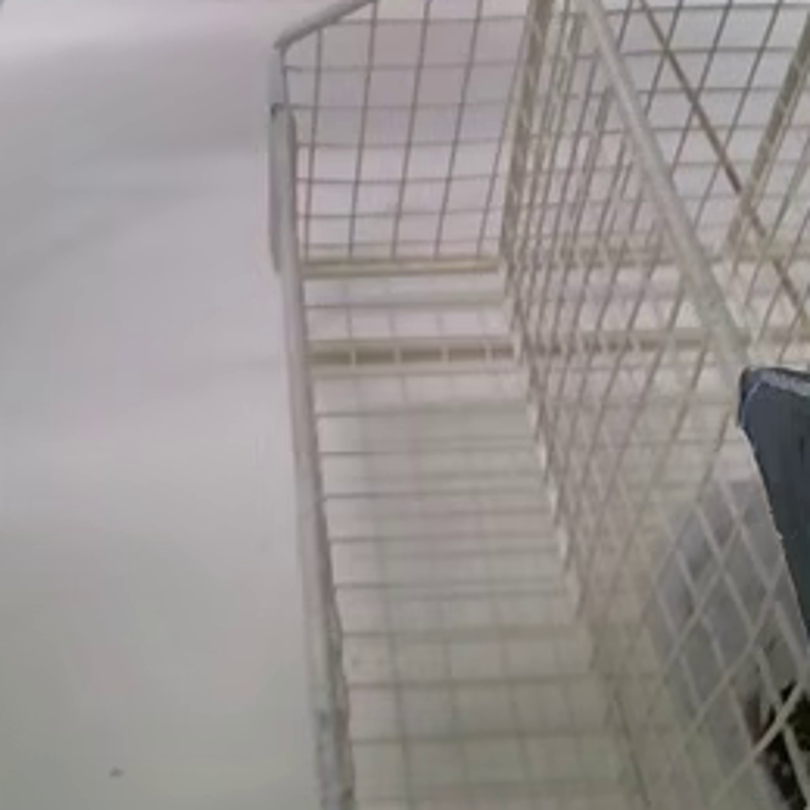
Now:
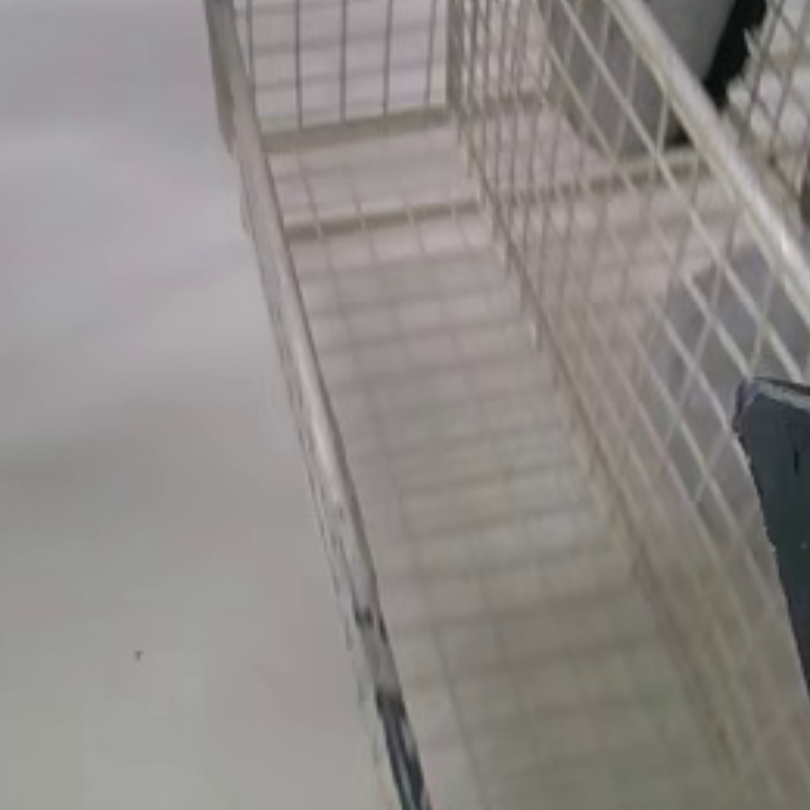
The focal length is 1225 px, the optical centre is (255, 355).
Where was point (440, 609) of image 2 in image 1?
[416, 767]
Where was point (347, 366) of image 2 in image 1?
[358, 488]
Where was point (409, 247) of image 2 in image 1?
[437, 387]
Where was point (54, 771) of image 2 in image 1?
out of view
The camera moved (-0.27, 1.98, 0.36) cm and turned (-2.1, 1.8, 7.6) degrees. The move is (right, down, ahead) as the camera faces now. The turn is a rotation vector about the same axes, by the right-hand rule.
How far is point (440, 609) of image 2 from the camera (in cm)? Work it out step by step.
In image 1: (416, 767)
Lens distortion: small
Corrected for the turn = (416, 767) rotated by (2.1, -1.8, -7.6) degrees = (425, 694)
Shift in y = 694 - 609 = 85 px
Pixels from centre = 694 - 355 = 339 px
Depth = (focal length * move down - pixels from centre * move ahead) / shift = (1225 * 1.98 - 339 * 0.36) / 85 = (2425.5 - 122.04) / 85 = 2303.46 / 85 = 27.1 cm
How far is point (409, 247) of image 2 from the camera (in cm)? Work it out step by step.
In image 1: (437, 387)
Lens distortion: small
Corrected for the turn = (437, 387) rotated by (2.1, -1.8, -7.6) degrees = (398, 320)
Shift in y = 320 - 247 = 73 px
Pixels from centre = 320 - 355 = -35 px
Depth = (focal length * move down - pixels from centre * move ahead) / shift = (1225 * 1.98 - (-35) * 0.36) / 73 = (2425.5 - (-12.6)) / 73 = 2438.1 / 73 = 33.4 cm
